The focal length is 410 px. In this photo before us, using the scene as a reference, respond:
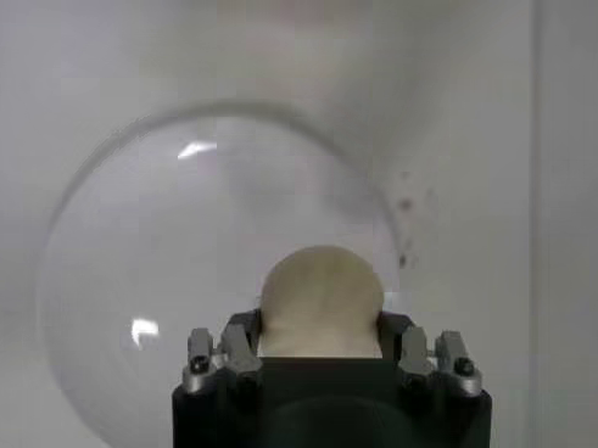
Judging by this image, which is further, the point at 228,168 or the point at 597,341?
the point at 597,341

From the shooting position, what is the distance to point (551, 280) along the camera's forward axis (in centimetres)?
44.0

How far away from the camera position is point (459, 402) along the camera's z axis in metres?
0.14

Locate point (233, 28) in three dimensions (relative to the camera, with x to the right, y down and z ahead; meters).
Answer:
(-0.063, -0.187, 0.387)

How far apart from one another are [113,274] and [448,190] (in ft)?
1.10

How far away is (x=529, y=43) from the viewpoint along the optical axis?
1.466 ft

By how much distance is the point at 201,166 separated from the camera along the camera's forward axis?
1.204ft

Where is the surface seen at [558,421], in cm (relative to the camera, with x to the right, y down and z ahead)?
(28.3, 21.6, 43.5)

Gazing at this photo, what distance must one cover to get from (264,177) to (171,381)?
0.20 metres

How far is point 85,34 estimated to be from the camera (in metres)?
0.36

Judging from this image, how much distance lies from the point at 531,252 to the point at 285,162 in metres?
0.29

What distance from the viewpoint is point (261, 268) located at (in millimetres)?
379

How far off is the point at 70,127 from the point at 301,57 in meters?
0.22

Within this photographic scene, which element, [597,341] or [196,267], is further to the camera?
[597,341]

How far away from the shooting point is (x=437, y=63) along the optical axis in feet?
1.40

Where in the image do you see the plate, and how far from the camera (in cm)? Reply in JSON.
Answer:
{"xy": [161, 280], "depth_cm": 36.1}

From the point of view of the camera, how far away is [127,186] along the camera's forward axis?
352 millimetres

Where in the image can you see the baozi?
(322, 301)

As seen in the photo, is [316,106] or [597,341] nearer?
[316,106]
